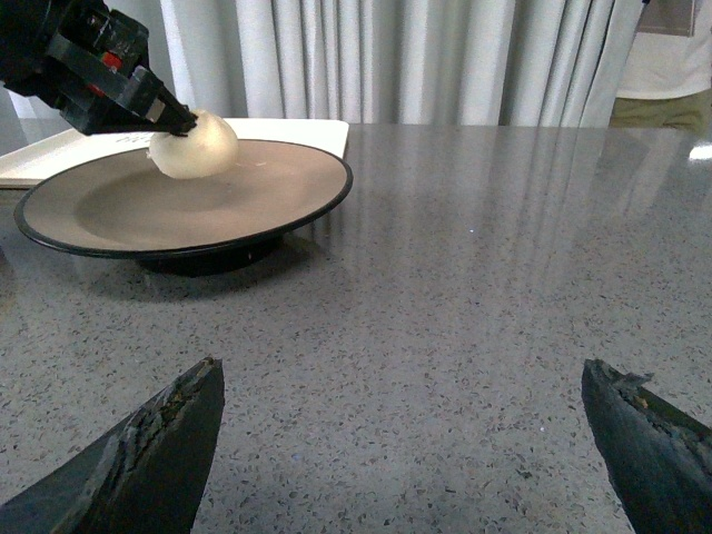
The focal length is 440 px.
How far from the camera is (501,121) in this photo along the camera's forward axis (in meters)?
0.732

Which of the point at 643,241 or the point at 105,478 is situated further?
the point at 643,241

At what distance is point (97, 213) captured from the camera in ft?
1.084

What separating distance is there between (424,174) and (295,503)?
40.4 centimetres

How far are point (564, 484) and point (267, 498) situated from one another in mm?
115

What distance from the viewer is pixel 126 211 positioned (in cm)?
34.9

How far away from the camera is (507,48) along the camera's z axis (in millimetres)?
652

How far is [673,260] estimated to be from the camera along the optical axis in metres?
0.326

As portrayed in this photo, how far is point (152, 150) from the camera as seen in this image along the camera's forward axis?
343 mm

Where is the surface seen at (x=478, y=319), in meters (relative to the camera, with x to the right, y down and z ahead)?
(0.073, 0.028, 0.264)

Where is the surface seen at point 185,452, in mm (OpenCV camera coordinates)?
(-32, 34, 82)

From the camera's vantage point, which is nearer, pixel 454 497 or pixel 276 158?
pixel 454 497

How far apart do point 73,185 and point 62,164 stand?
22.6 cm

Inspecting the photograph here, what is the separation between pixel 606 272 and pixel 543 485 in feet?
0.645

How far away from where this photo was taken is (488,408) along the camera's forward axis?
0.672 feet

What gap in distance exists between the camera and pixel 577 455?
18.2 cm

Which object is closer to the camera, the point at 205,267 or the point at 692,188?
the point at 205,267

